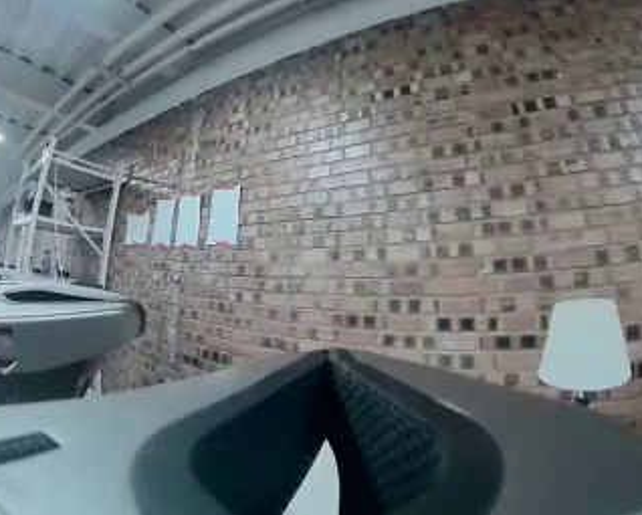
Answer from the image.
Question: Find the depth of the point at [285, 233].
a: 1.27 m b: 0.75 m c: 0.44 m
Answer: a

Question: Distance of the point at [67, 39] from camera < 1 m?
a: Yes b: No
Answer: b

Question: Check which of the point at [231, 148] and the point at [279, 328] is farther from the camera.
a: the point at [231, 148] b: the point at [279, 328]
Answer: a

